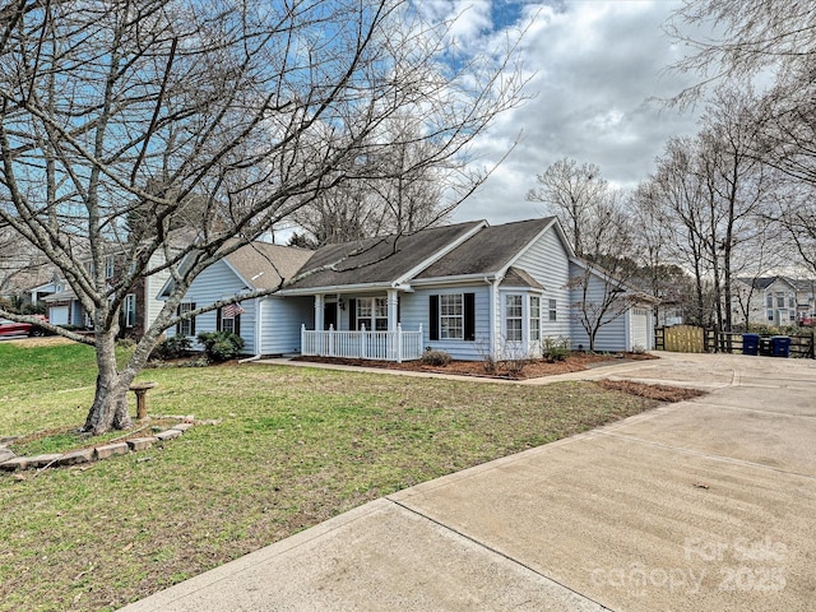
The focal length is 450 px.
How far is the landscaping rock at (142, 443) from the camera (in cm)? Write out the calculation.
Endpoints: (127, 445), (158, 441)
True size ~ 36.1 cm
Size in the image = sqrt((158 - 127)**2 + (445 - 441)**2) = 31 px
Depth = focal length * true size / size in the image = 450 * 36.1 / 31 = 524.0 cm
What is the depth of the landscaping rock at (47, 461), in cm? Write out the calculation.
Endpoints: (27, 462), (62, 455)
True size ~ 36.6 cm
Size in the image = sqrt((62 - 27)**2 + (462 - 455)**2) = 36 px
Depth = focal length * true size / size in the image = 450 * 36.6 / 36 = 457.5 cm
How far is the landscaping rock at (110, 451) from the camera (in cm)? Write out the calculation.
Endpoints: (94, 454), (129, 446)
True size ~ 38.6 cm
Size in the image = sqrt((129 - 94)**2 + (454 - 446)**2) = 36 px
Depth = focal length * true size / size in the image = 450 * 38.6 / 36 = 482.5 cm
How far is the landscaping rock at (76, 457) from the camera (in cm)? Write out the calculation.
Endpoints: (58, 461), (94, 454)
True size ~ 37.5 cm
Size in the image = sqrt((94 - 58)**2 + (461 - 454)**2) = 37 px
Depth = focal length * true size / size in the image = 450 * 37.5 / 37 = 456.1 cm
